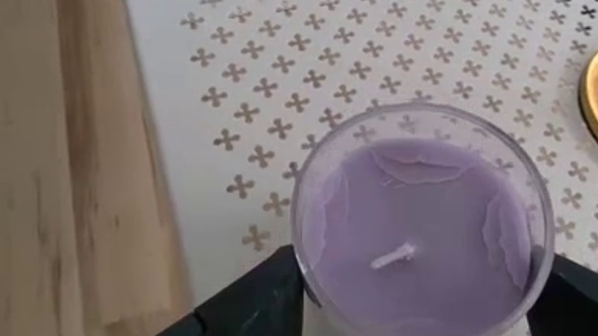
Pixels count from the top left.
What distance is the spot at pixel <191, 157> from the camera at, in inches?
Roughly 5.8 inches from the viewpoint.

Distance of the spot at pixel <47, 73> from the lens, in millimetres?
Depth: 354 millimetres.

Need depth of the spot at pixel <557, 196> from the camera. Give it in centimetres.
It's about 14.6 centimetres away.

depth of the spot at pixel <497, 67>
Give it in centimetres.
Around 17.2 centimetres.

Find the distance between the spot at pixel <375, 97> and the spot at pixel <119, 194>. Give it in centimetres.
It's about 20.2 centimetres.

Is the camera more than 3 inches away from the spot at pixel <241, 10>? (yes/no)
yes

